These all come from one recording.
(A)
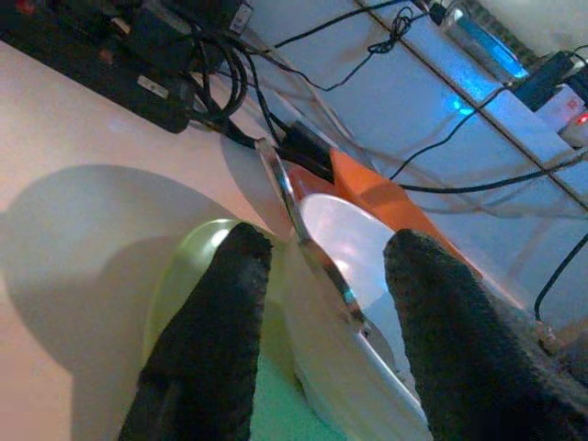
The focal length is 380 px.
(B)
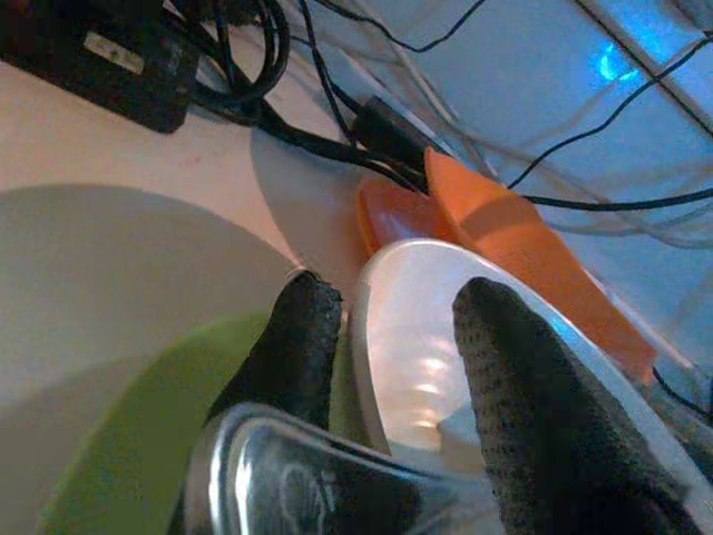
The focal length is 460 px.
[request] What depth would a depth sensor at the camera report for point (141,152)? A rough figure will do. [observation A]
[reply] about 26 centimetres
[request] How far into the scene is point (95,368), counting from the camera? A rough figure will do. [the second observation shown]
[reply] about 14 centimetres
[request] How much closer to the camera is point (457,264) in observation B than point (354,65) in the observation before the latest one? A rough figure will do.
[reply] 33 centimetres
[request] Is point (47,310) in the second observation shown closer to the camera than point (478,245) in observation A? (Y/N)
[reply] Y
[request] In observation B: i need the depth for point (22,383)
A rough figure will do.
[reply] about 12 centimetres
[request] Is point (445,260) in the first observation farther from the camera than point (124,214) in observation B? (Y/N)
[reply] N
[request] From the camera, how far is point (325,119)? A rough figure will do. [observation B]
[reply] about 37 centimetres
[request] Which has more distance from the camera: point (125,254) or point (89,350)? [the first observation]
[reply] point (125,254)
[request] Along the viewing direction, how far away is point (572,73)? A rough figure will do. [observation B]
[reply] about 39 centimetres
